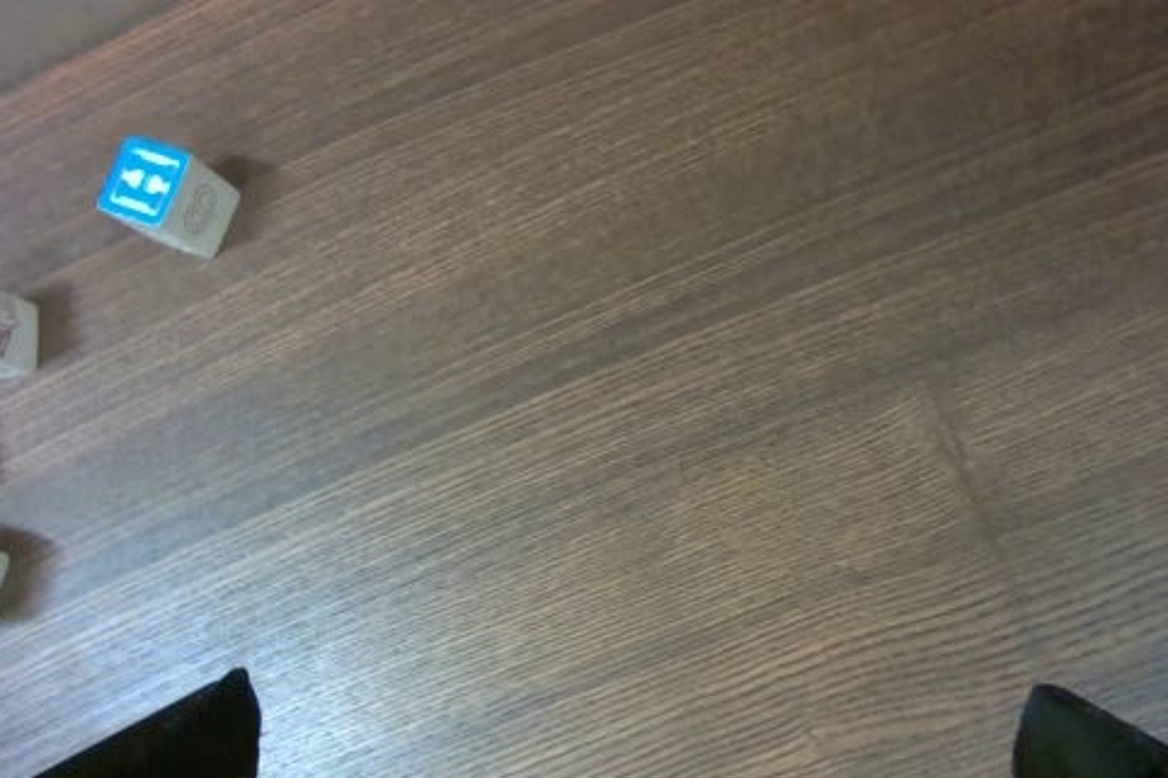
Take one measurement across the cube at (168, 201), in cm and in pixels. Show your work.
Actual size ≈ 3.2 cm
Edge pixels: (153, 236), (188, 156)
Size in pixels = √((188 - 153)² + (236 - 156)²) = 87 px
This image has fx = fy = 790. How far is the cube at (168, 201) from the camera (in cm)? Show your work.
Distance from the camera = focal length × actual size / size in pixels = 790 × 3.2 / 87 = 29.1 cm
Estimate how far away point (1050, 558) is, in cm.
24.5
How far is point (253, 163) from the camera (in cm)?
32.0
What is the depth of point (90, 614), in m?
0.29
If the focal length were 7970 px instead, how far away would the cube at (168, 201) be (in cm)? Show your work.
Distance from the camera = focal length × actual size / size in pixels = 7970 × 3.2 / 87 = 293.1 cm
